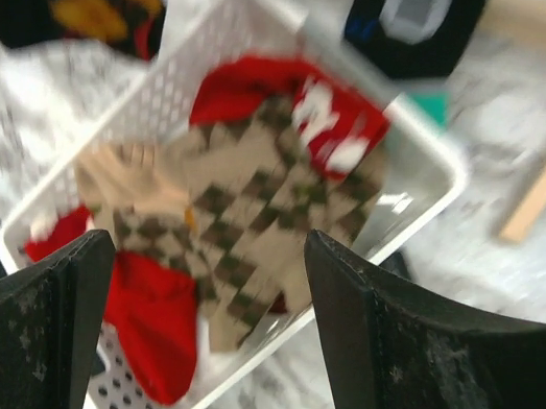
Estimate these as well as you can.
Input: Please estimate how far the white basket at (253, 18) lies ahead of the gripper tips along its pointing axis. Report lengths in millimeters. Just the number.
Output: 228
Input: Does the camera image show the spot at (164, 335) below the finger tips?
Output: yes
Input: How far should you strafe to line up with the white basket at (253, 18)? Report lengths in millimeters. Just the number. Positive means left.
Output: -31
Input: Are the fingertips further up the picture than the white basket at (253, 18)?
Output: no
